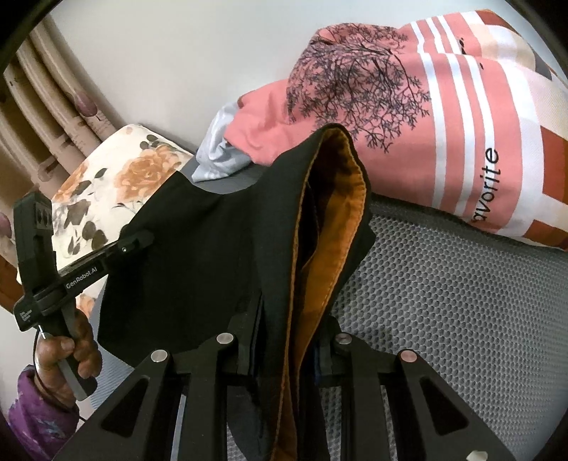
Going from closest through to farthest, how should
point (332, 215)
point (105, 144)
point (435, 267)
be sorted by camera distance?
point (332, 215) < point (435, 267) < point (105, 144)

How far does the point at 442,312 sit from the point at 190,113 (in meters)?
0.635

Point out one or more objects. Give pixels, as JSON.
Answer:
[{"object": "pants", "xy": [213, 255]}]

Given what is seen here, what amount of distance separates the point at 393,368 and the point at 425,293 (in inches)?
5.14

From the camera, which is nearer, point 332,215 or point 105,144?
point 332,215

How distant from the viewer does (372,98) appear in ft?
0.479

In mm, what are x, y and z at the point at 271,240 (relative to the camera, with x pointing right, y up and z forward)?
(-5, -1, 93)

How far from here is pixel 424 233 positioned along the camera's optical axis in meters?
0.182

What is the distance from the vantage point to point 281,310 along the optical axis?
82mm

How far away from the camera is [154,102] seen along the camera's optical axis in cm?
46.3

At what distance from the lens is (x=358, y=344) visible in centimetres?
7.4

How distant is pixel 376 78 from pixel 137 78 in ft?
2.094

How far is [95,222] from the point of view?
37.3 cm

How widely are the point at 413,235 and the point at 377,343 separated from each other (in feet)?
0.352

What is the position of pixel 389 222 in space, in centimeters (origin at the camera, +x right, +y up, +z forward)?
(10.8, 1.6, 20.3)

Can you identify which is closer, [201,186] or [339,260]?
[339,260]

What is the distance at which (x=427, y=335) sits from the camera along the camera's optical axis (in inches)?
5.62

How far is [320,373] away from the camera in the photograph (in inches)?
2.55
